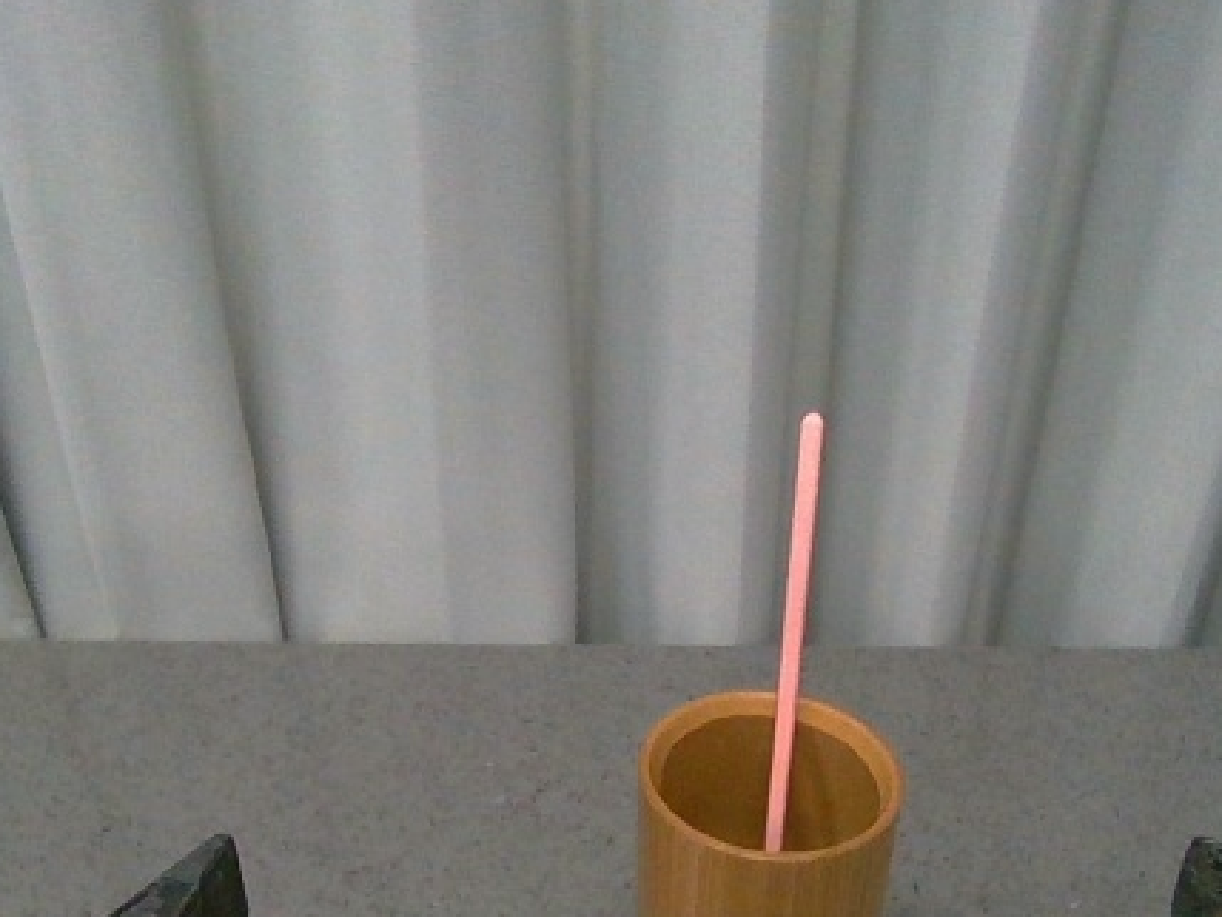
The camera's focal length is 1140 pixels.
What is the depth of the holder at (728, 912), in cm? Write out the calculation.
True size ≈ 7.5 cm
Edge pixels: (639, 912), (878, 912)
Size in the image = 878 - 639 = 239 px
Distance from the camera = focal length · true size / size in the image = 1140 · 7.5 / 239 = 35.8 cm
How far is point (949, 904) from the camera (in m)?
0.480
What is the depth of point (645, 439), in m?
0.625
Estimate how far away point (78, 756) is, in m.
0.570
